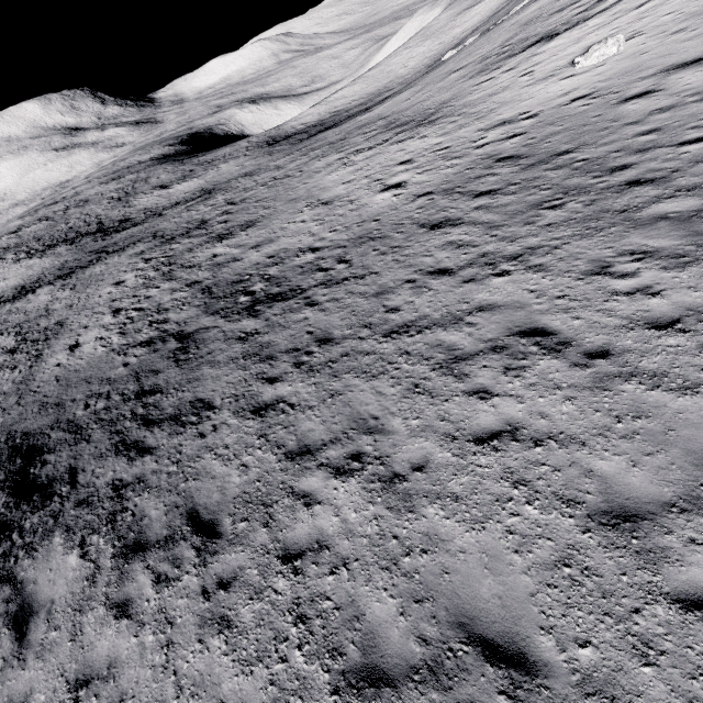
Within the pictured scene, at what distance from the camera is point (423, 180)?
54.7ft

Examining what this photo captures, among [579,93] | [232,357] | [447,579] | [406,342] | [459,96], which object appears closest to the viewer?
[447,579]

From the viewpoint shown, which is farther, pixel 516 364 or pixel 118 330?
pixel 118 330

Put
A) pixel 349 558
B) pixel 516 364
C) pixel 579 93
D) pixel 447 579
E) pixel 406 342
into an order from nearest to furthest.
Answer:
1. pixel 447 579
2. pixel 349 558
3. pixel 516 364
4. pixel 406 342
5. pixel 579 93

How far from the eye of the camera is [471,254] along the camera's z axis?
10945 millimetres

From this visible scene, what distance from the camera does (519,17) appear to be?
96.0 feet

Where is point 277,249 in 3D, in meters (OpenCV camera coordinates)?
(-3.83, -5.24, 18.14)

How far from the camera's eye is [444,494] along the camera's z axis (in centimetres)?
611

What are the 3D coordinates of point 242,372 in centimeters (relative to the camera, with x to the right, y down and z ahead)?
(-347, 68, 1115)

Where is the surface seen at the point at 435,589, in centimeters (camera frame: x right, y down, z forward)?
(124, 350, 518)

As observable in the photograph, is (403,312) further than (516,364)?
Yes

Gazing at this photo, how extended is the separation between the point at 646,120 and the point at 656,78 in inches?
132

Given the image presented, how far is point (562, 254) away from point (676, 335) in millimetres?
3564

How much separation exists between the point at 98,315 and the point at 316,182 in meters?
16.3

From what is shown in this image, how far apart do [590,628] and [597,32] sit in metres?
27.4

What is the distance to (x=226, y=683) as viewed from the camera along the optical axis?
5289 millimetres

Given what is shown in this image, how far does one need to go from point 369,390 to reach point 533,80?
2093cm

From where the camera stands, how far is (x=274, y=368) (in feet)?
35.1

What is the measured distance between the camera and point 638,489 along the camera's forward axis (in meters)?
5.10

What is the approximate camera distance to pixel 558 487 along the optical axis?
5.52 m

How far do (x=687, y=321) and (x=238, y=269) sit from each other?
17080 millimetres

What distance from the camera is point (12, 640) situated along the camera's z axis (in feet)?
23.2

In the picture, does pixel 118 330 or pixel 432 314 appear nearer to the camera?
pixel 432 314
